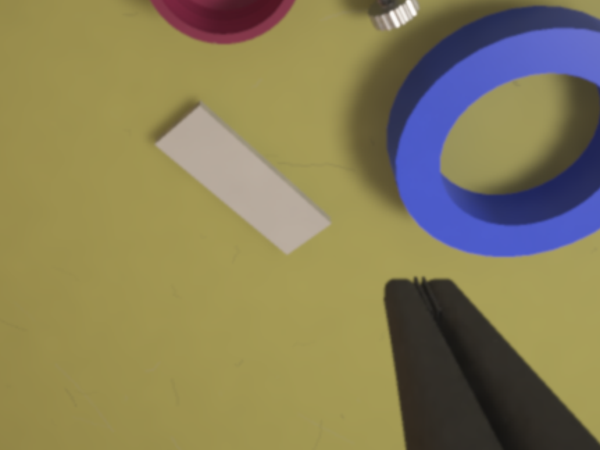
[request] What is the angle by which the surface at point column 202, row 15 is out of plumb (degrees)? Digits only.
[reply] 9
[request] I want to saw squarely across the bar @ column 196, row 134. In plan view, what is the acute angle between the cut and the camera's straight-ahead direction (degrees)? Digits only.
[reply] 49
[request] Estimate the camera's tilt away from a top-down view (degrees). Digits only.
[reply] 38
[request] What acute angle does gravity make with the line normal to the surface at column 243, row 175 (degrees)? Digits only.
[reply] 0
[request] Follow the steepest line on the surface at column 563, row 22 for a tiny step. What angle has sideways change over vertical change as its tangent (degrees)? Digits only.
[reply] 2
